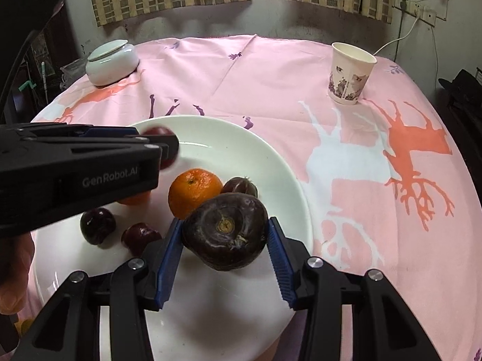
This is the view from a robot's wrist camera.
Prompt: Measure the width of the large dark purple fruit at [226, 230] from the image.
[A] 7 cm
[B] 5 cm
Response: [B] 5 cm

